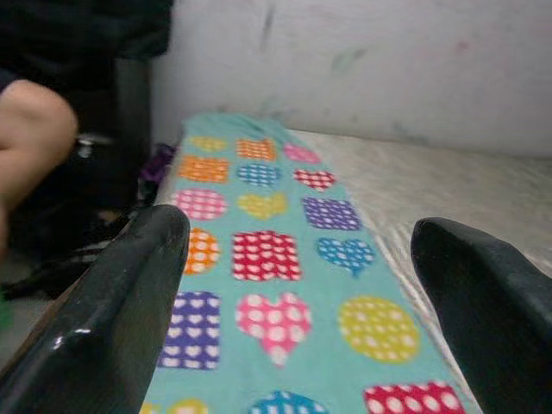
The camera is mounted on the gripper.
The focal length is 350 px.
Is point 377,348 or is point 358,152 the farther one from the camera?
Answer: Point 358,152.
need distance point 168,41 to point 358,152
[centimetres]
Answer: Approx. 71.2 cm.
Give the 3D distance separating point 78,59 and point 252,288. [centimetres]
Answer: Approx. 72.1 cm.
